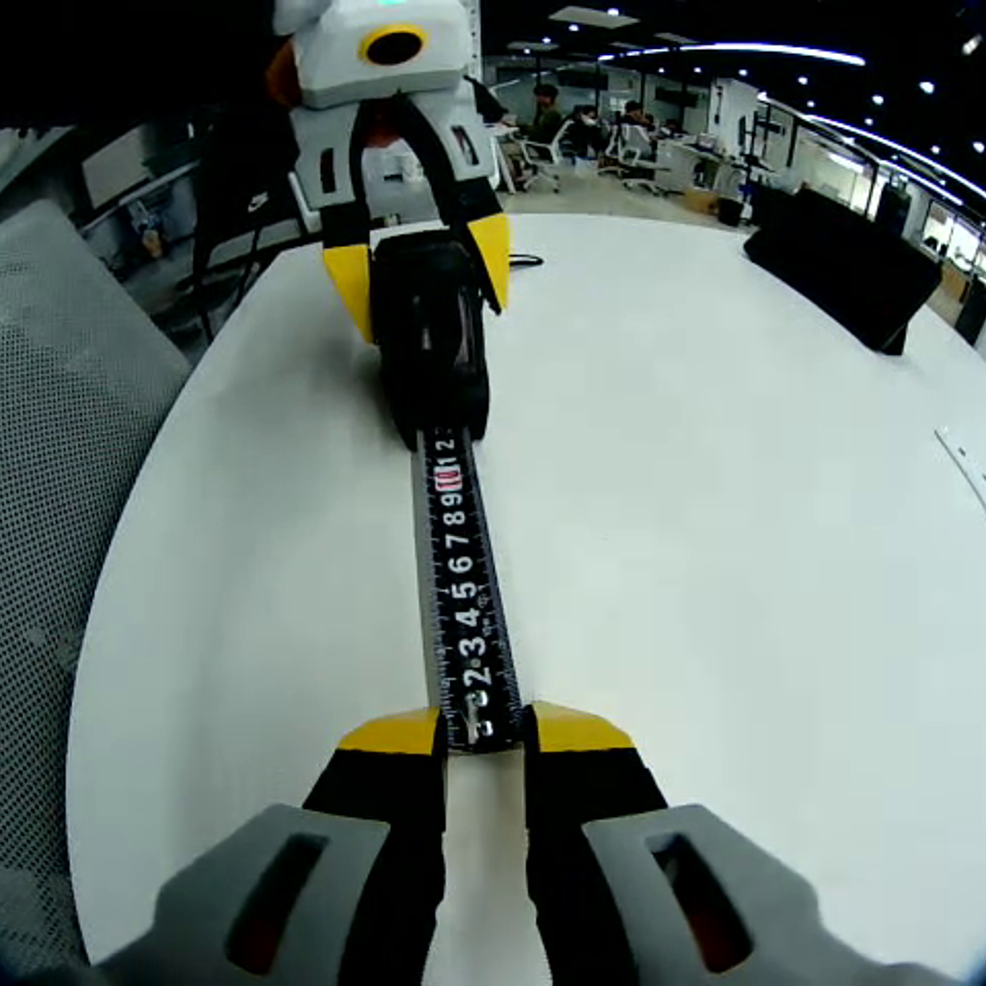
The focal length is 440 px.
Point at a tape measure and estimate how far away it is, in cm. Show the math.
Position in the image: (467, 621)
Endpoints: (427, 596), (496, 583)
Size in pixels = √((496 − 427)² + (596 − 583)²) = 70 px
Real size ≈ 2.3 cm
Depth = focal length × real size ÷ size in pixels = 440 × 2.3 ÷ 70 = 14.5 cm
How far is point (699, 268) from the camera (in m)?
0.350
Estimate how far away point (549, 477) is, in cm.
18.4
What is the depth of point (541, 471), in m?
0.186
